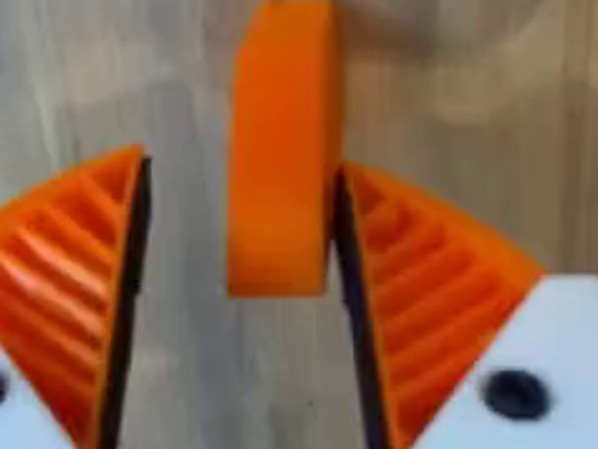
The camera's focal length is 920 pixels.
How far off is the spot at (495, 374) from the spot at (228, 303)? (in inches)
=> I get 5.7 in.
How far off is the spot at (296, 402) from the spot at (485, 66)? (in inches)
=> I get 4.9 in.
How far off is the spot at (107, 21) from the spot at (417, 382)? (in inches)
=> I get 5.6 in.
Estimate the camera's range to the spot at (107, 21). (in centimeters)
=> About 24.8 cm.
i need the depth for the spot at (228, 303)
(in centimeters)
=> I'd estimate 28.8 cm.
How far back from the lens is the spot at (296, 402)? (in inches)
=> Somewhere near 12.0 in.
